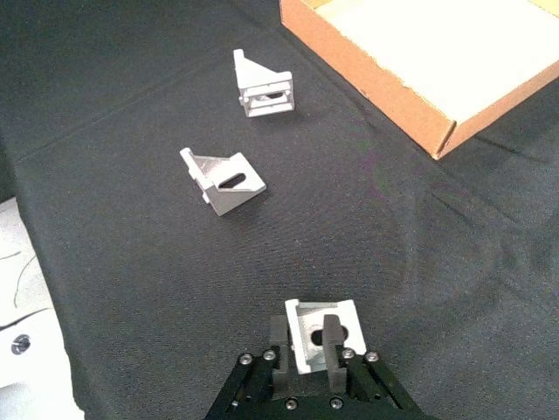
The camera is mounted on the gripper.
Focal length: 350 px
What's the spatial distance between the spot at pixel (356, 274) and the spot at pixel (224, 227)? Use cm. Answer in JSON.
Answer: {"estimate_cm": 9.4}
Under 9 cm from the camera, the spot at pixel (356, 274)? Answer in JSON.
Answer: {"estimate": false}
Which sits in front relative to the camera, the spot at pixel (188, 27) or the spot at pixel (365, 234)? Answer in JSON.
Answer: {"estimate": "spot at pixel (365, 234)"}
